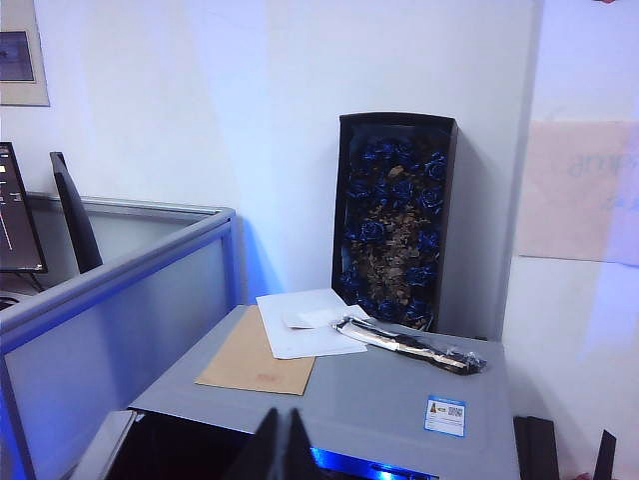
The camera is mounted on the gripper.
the depth at the surface at (463,328)? Report lengths in millimeters. Number only.
1001
Can you measure the surface at (268,254) to the surface at (272,64)? Report lengths in millimeters. Number only.
433
how far away is the surface at (249,378) from the surface at (4,78)
Report lengths in millimeters. Number only.
1138
What is the depth value of the surface at (234,157)? Report lengths in millimeters. Number only.
1065
The surface at (272,64) closer than the surface at (249,378)? (yes/no)
no
the depth at the surface at (268,254)? Report lengths in millimeters. Number only.
1109
How far does the camera sit from the surface at (4,78)? Report lengths in millimeters. Number only.
1203
For this image, determine the depth of the surface at (224,126). Report lengths in millimeters. Number only.
1051
